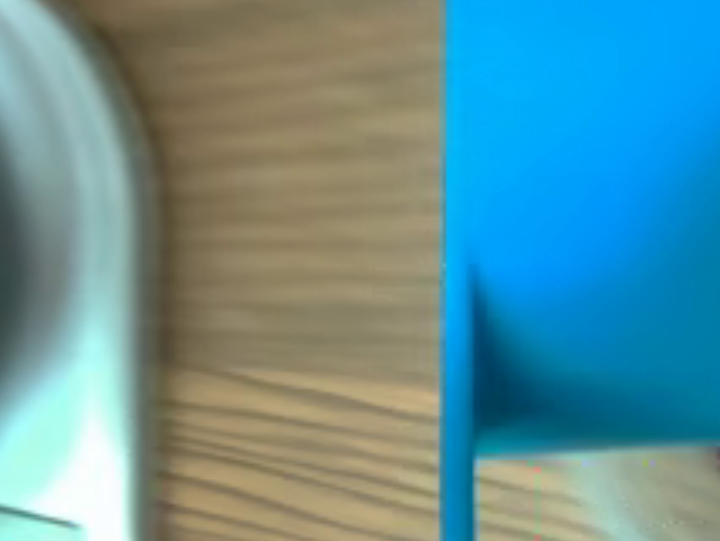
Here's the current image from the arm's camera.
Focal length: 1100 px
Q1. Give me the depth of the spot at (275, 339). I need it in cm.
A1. approx. 31.5 cm

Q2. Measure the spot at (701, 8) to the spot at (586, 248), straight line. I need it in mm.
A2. approx. 22 mm

